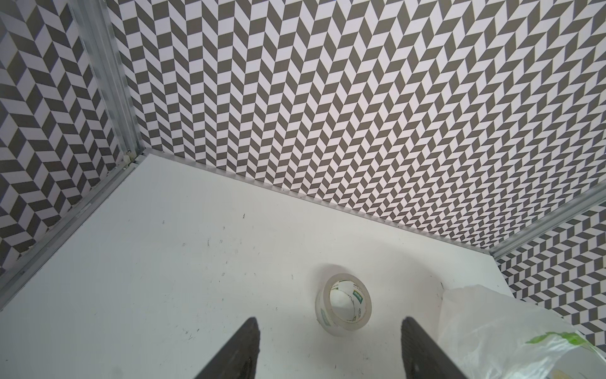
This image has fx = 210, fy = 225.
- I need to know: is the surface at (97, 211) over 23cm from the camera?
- Yes
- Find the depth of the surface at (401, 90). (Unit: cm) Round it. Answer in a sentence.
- The depth of the surface at (401, 90) is 42cm.
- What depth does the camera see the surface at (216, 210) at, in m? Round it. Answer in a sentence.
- Relative to the camera, the surface at (216, 210) sits at a depth of 0.48m.
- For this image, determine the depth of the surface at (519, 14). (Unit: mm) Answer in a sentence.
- From the lens, the surface at (519, 14) is about 340mm away.
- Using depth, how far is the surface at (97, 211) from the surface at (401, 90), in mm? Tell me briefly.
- Straight-line distance, the surface at (97, 211) to the surface at (401, 90): 612mm.
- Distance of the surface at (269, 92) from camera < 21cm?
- No
